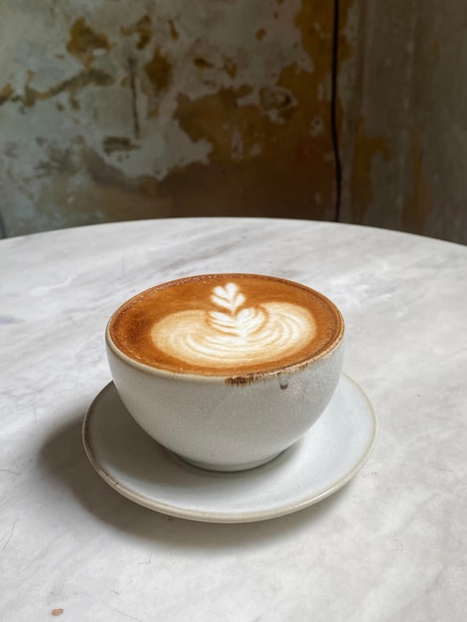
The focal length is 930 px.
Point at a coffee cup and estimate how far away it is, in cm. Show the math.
Position in the image: (226, 365)
Endpoints: (110, 369), (341, 361)
Apparent size = √((341 - 110)² + (369 - 361)²) = 231 px
Physical size ≈ 10.7 cm
Distance = focal length · physical size / apparent size = 930 · 10.7 / 231 = 43.1 cm
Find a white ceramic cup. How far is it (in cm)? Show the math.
Position in the image: (229, 404)
Endpoints: (127, 408), (330, 398)
Apparent size = √((330 - 127)² + (408 - 398)²) = 203 px
Physical size ≈ 9.1 cm
Distance = focal length · physical size / apparent size = 930 · 9.1 / 203 = 41.7 cm
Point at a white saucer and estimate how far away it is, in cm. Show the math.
Position in the image: (232, 489)
Endpoints: (94, 467), (367, 459)
Apparent size = √((367 - 94)² + (467 - 459)²) = 273 px
Physical size ≈ 12.9 cm
Distance = focal length · physical size / apparent size = 930 · 12.9 / 273 = 43.9 cm
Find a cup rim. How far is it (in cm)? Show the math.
Position in the image: (227, 376)
Endpoints: (105, 342), (342, 336)
Apparent size = √((342 - 105)² + (342 - 336)²) = 237 px
Physical size ≈ 10.4 cm
Distance = focal length · physical size / apparent size = 930 · 10.4 / 237 = 40.8 cm
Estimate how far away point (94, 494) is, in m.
0.442
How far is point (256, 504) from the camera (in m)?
0.414
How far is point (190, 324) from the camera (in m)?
0.464
